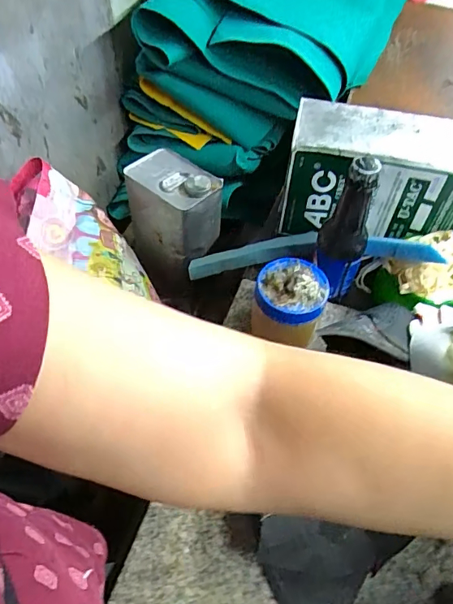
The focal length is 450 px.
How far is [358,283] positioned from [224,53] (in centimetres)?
53.8

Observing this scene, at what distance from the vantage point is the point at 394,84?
895mm

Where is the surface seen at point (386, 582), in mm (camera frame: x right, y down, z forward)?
(136, 238, 385)

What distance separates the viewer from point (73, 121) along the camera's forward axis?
0.93 meters

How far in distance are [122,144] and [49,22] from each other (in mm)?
319

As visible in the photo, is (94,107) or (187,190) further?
(94,107)

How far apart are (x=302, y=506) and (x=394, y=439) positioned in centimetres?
5.7

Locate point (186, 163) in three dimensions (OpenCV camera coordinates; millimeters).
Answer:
(-73, -252, 824)

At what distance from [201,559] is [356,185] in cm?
37.0

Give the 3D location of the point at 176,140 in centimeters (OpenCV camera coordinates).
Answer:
(-11.1, -36.0, 101.2)

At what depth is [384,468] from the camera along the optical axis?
0.659 feet

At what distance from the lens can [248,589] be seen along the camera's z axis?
378mm

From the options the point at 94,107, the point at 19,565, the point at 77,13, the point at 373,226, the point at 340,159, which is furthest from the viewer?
the point at 94,107

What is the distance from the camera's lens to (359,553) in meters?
0.35

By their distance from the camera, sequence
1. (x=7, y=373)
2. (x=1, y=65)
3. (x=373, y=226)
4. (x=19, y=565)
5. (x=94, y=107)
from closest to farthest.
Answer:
(x=7, y=373) < (x=19, y=565) < (x=373, y=226) < (x=1, y=65) < (x=94, y=107)

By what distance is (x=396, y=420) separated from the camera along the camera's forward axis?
198mm

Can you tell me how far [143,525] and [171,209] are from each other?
19.95 inches

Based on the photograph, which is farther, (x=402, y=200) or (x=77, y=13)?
(x=77, y=13)

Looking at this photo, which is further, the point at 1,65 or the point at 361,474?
the point at 1,65

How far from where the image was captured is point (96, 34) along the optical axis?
0.87 m

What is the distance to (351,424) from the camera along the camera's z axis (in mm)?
202

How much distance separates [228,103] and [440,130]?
0.49 m

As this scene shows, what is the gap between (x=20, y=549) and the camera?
311mm
